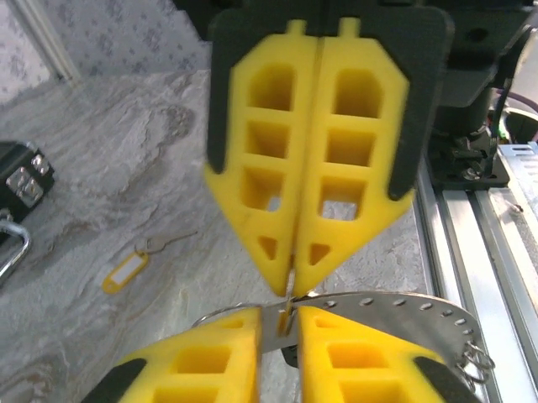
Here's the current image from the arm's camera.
Operator: Is the gripper going to be short of the key seen at column 127, row 269 even after moving 90 mm in the direction it points?
[a] Yes
[b] No
Robot: [a] Yes
Operator: How far sideways must you move the gripper to be aligned with the key seen at column 127, row 269?
[a] 141 mm left
[b] 141 mm right
Robot: [a] 141 mm left
